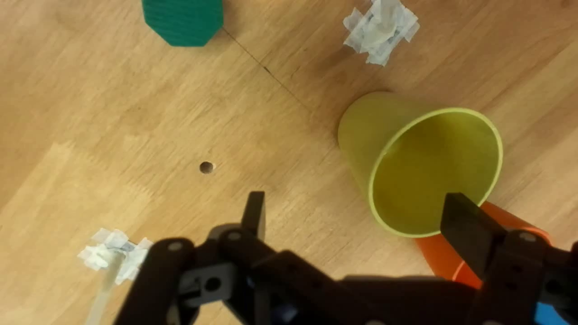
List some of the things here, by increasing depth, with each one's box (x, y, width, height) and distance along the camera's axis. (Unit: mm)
- orange cup: [415, 202, 135, 86], 227 mm
- yellow cup: [338, 92, 165, 145], 241 mm

